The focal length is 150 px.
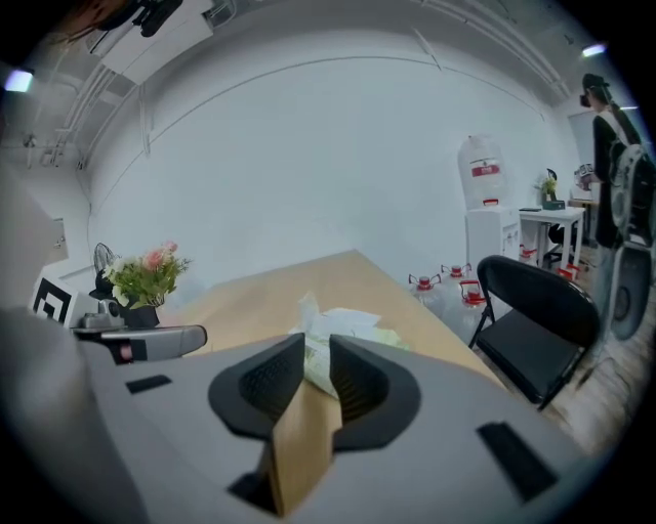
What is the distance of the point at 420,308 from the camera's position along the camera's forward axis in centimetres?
27.6

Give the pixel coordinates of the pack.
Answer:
(343, 326)

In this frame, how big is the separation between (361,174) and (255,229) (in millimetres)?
701

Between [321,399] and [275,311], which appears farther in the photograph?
[275,311]

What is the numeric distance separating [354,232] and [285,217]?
1.343ft

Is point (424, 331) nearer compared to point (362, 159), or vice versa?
point (424, 331)

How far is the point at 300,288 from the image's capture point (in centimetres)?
53.9

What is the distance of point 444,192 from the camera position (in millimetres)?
812

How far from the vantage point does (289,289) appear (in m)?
0.560

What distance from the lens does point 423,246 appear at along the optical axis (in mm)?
898

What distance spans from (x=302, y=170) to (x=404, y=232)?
0.707m

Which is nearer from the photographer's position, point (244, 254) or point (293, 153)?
point (293, 153)

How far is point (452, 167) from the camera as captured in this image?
765 millimetres

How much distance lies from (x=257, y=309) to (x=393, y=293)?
1.306 feet

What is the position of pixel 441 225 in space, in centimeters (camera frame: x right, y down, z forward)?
(77.2, -23.3, 86.4)

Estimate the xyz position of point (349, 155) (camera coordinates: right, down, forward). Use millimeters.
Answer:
(143, -607, 778)

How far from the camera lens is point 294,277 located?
667 millimetres

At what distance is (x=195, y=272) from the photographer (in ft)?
3.147
